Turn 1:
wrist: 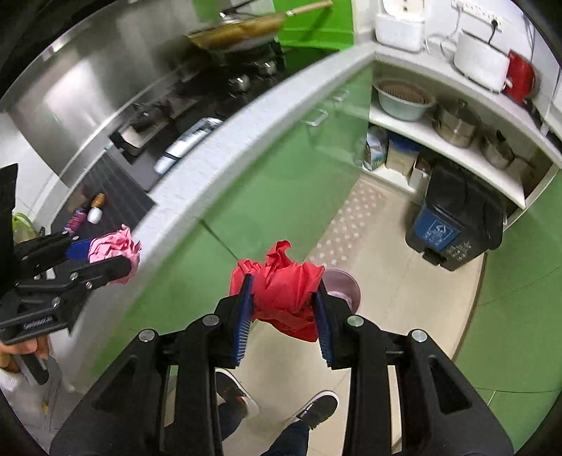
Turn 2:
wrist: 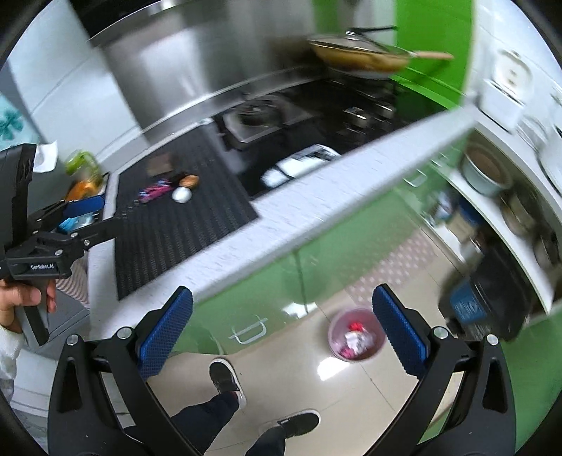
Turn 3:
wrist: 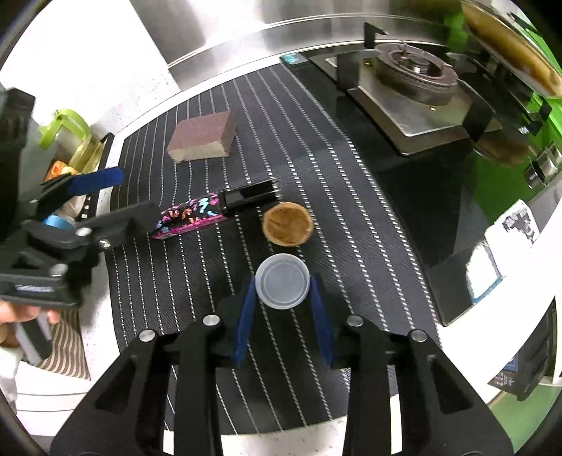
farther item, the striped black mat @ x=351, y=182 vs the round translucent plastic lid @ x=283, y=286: the striped black mat
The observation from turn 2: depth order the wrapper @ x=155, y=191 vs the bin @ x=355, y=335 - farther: the bin
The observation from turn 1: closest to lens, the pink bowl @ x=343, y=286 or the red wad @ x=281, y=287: the red wad
